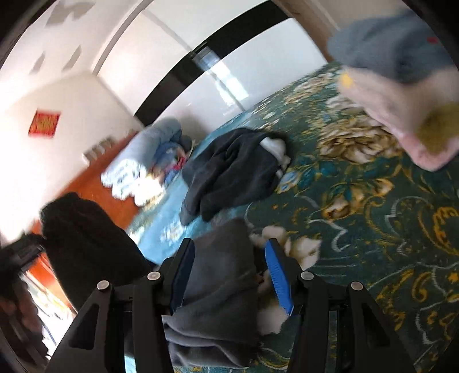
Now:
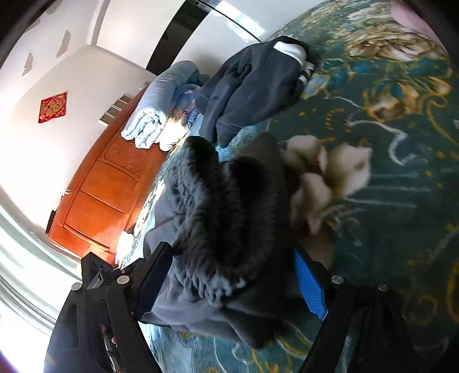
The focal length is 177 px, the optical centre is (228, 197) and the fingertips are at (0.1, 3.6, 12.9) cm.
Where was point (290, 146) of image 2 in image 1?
[264, 233]
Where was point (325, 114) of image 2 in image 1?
[293, 210]
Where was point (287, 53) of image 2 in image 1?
[270, 151]
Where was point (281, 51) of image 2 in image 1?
[266, 149]
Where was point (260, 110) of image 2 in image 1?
[241, 195]
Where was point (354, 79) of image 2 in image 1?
[319, 181]
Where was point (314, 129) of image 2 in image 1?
[283, 222]
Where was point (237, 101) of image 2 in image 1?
[223, 184]
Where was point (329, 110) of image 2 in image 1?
[296, 207]
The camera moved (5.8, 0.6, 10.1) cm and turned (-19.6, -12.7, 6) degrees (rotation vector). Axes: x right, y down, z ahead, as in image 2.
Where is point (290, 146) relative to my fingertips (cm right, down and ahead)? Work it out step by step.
Same point in image 1: (264, 233)
Lens distortion: too large to triangulate
Depth ≈ 15.2 cm
Right of the camera ≈ 5.7 cm
Down from the camera ≈ -4.7 cm
From the fingertips = (right, down, depth) - fingertips = (5.7, -4.7, 15.2) - (0.1, 3.6, 12.9) = (5.6, -8.3, 2.3) cm
Would the fingertips close on that exact spot? no
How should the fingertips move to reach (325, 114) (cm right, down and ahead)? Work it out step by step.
Same point in image 1: (293, 210)
Lens distortion: too large to triangulate
Depth ≈ 13.1 cm
Right of the camera ≈ 8.9 cm
Down from the camera ≈ -7.6 cm
From the fingertips = (right, down, depth) - fingertips = (8.9, -7.6, 13.1) - (0.1, 3.6, 12.9) = (8.8, -11.2, 0.2) cm
Would the fingertips close on that exact spot? no
